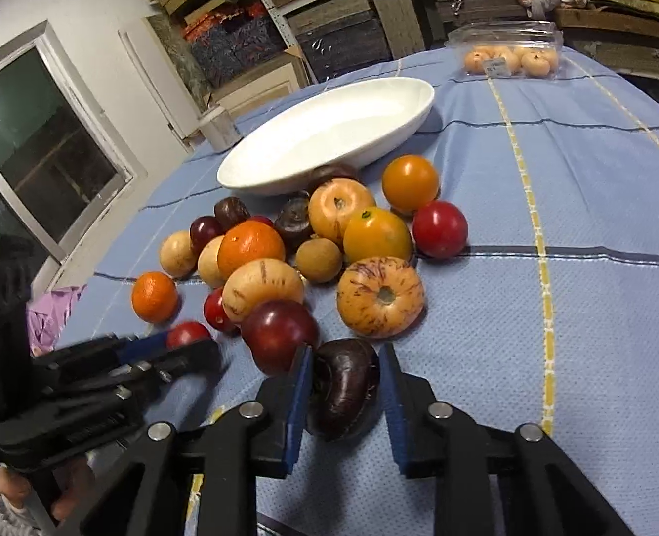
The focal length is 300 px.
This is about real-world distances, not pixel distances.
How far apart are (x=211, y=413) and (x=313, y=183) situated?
16.8 cm

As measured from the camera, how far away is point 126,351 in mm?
159

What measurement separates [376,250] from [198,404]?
14.4 cm

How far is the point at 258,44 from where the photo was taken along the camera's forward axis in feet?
4.053

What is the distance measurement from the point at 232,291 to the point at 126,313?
0.233 metres

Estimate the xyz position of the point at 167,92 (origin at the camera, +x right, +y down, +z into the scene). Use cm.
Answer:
(-88.9, -95.8, 127.9)

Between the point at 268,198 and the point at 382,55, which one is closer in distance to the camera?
the point at 268,198

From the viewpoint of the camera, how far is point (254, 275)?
15.5 cm

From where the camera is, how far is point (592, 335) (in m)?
0.096

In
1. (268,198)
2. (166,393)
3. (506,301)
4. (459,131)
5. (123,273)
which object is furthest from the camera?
(123,273)

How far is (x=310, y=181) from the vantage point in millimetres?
213

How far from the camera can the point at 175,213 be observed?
42.7 centimetres

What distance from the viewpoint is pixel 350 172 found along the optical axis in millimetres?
210

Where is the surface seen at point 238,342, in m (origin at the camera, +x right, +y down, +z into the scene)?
(-0.060, 0.048, 0.189)

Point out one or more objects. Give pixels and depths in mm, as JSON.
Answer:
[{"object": "plum", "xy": [280, 336], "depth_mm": 131}, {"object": "dark purple fruit", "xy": [344, 388], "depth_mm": 108}]

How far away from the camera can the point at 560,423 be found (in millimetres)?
82

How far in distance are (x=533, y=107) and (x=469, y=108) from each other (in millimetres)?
74

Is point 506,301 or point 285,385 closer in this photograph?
point 285,385
